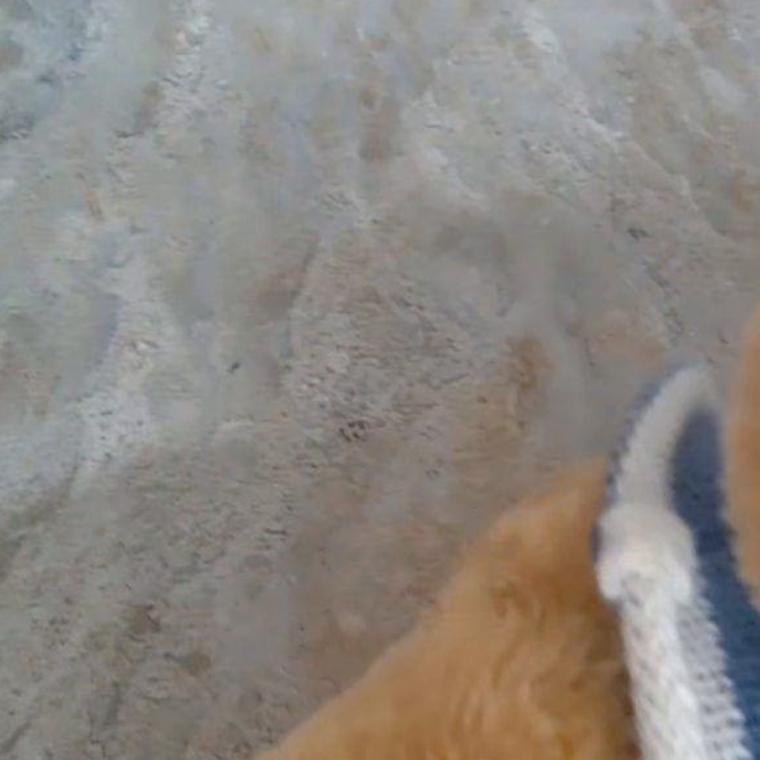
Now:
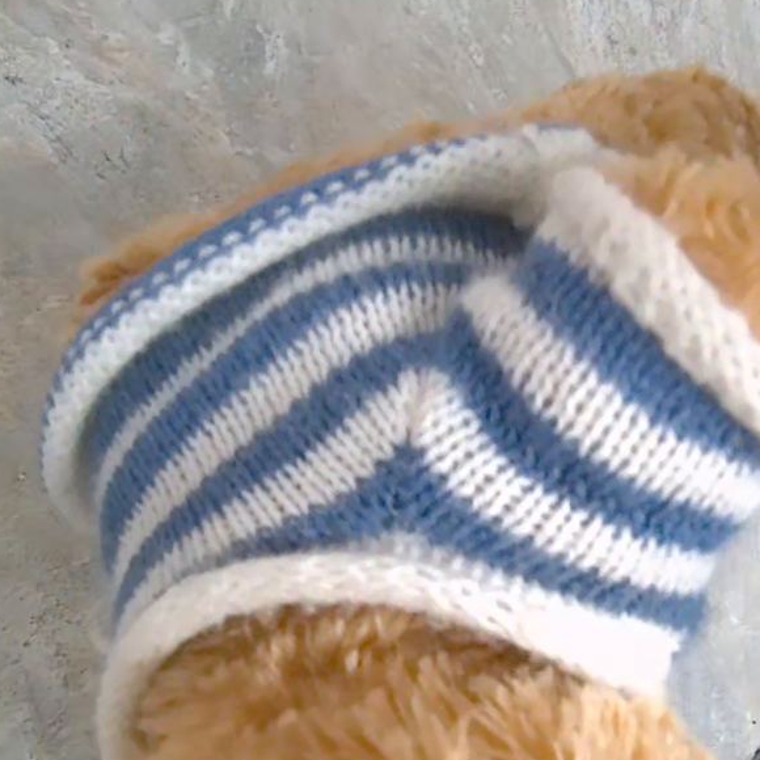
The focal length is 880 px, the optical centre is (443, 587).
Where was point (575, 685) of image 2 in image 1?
moved
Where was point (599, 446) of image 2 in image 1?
moved
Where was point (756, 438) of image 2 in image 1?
moved
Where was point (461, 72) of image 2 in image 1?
out of view
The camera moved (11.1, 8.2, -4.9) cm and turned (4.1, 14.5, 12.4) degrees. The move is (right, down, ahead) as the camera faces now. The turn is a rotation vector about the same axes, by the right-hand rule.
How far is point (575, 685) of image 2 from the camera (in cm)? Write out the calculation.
Match in image 1: it moved, so can't triangulate
Depth ≈ 10.4 cm
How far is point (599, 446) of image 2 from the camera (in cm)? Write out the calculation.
Match in image 1: it moved, so can't triangulate
Depth ≈ 10.2 cm
